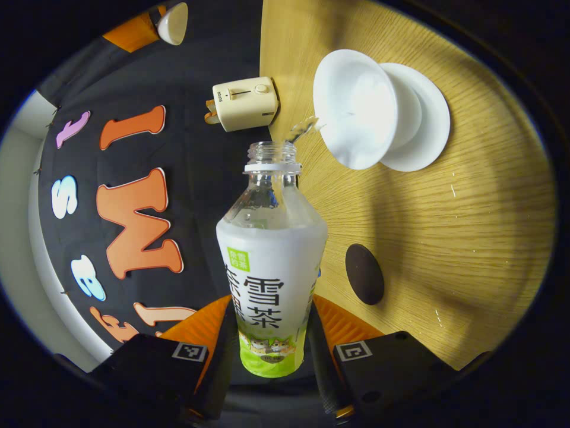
(1) I want to know how far the spot at (254, 346) is from the camera. Answer in cm.
Solution: Approx. 10.0 centimeters.
(2) I want to know how far the spot at (377, 176) is from the camera. Answer in cm.
Solution: Approx. 17.2 centimeters.
(3) I want to know how far the spot at (108, 234) is from the camera. Answer in cm.
Solution: Approx. 44.0 centimeters.
(4) I want to know how far the spot at (162, 285) is from the camera. Answer in cm.
Solution: Approx. 48.3 centimeters.
(5) I want to know how far the spot at (424, 213) is from the camera. Answer in cm.
Solution: Approx. 12.3 centimeters.
